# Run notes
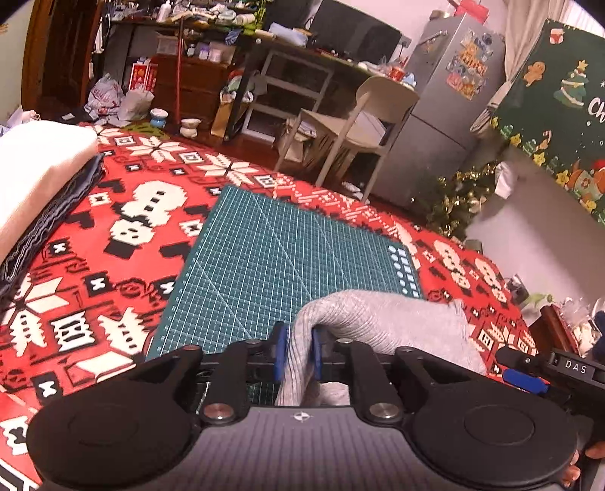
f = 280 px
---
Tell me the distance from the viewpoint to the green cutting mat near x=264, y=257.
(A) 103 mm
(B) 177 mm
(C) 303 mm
C
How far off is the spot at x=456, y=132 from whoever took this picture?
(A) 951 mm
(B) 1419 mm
B
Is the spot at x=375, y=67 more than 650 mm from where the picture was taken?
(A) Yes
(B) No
A
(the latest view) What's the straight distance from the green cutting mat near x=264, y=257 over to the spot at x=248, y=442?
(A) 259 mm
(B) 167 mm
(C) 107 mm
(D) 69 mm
A
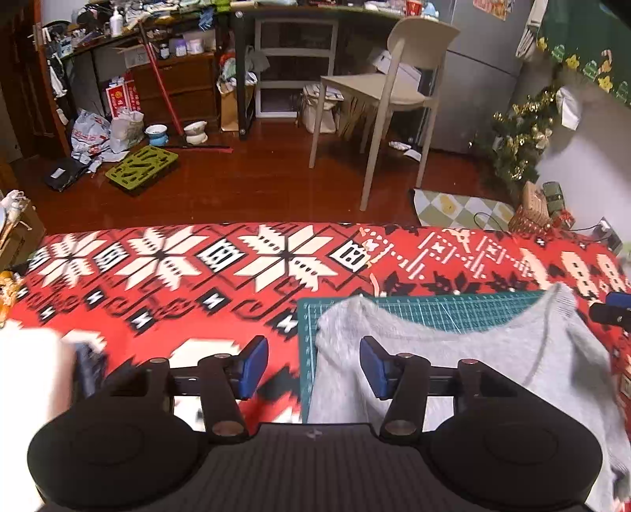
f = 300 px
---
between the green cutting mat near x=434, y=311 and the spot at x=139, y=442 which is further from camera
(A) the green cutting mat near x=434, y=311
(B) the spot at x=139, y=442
A
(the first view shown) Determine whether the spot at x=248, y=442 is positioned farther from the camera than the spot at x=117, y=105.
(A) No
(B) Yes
A
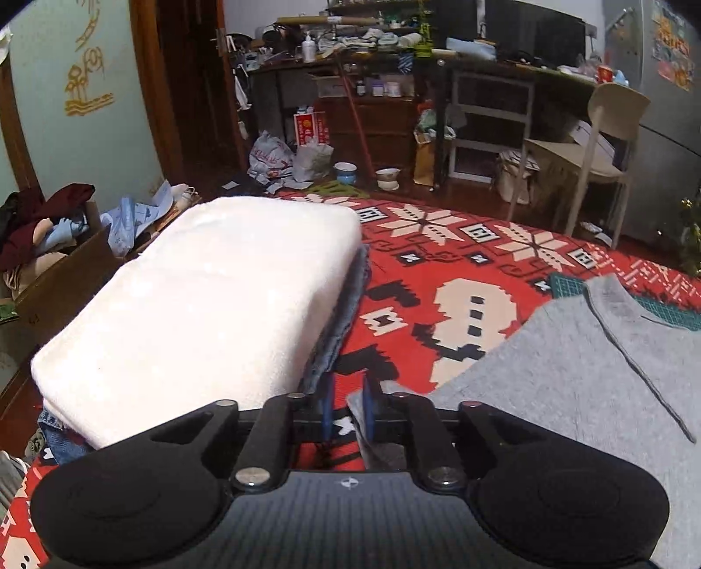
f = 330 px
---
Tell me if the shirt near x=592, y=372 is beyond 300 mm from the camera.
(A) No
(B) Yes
A
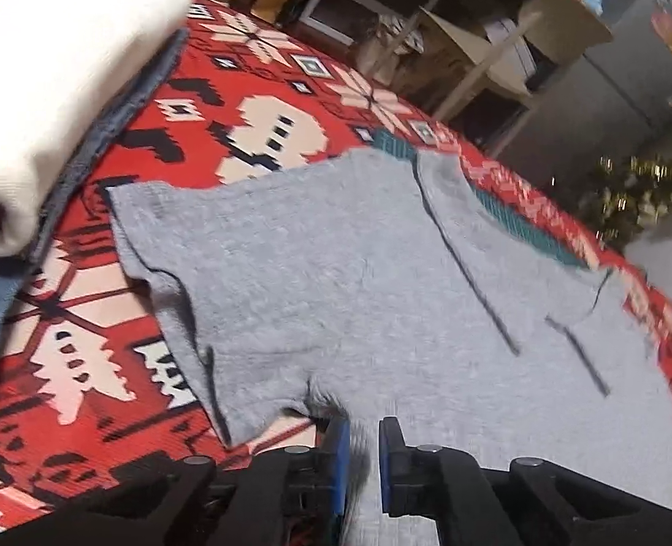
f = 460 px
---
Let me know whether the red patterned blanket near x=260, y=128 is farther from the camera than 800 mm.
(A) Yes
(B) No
B
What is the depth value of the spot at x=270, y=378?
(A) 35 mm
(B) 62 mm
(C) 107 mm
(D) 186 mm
D
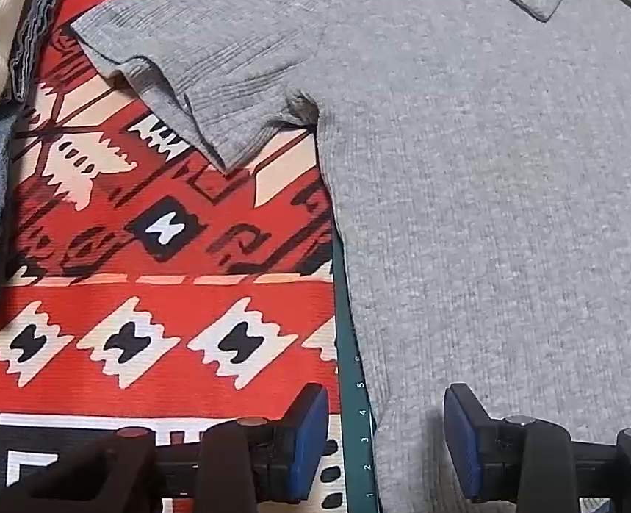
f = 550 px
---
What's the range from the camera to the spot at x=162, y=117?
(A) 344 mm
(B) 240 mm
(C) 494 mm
B
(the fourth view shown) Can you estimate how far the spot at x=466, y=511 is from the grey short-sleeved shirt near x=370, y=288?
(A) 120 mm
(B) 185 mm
B
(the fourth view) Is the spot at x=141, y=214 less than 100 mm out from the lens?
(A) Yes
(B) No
B
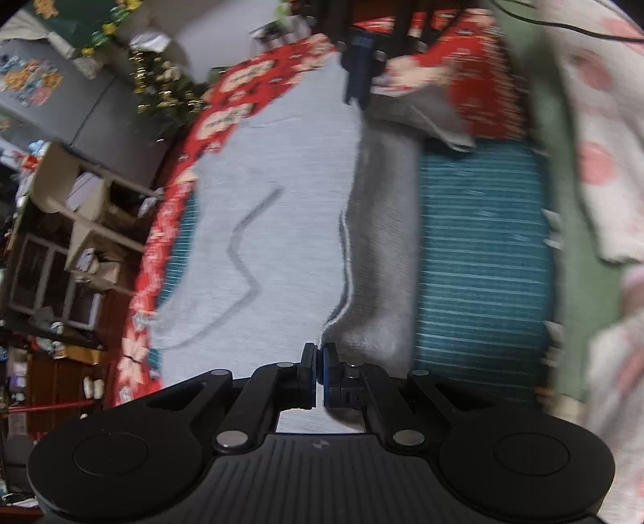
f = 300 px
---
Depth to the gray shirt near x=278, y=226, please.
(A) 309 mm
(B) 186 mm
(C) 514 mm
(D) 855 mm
A
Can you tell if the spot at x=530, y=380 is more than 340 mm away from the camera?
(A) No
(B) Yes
A
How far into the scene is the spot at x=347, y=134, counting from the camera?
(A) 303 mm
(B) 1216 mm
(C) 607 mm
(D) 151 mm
A
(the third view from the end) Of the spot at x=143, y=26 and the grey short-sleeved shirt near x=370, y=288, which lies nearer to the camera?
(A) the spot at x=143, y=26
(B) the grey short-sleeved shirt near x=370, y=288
A
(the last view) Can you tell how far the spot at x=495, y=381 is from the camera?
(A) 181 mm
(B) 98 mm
A
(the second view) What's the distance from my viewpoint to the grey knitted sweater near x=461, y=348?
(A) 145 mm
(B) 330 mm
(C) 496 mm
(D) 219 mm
D
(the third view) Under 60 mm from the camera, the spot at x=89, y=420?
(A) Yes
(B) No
B
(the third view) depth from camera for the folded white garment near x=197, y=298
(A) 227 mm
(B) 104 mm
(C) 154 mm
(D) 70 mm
C
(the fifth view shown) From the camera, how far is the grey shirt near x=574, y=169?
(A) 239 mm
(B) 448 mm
A
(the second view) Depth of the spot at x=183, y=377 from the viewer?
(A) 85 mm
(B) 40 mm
A
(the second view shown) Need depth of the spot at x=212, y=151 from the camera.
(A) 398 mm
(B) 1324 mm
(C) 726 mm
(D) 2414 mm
B
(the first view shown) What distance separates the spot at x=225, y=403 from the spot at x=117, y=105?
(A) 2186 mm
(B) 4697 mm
A
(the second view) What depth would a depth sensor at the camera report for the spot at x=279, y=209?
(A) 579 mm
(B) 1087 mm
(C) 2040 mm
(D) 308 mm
B
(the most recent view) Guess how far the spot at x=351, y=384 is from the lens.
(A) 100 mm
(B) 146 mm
A
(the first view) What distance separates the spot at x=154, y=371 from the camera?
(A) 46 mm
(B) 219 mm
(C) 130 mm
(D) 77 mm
D
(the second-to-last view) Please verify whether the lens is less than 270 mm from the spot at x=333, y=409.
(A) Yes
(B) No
A
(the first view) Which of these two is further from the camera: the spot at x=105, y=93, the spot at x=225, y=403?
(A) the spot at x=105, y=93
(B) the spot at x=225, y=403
A
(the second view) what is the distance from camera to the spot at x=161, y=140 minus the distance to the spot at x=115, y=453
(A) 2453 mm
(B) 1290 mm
B
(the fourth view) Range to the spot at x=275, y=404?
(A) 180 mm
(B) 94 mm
A
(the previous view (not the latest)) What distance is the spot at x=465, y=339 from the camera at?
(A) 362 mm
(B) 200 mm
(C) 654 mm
B
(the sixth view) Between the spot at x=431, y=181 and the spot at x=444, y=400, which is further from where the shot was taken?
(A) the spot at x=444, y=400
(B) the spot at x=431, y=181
B
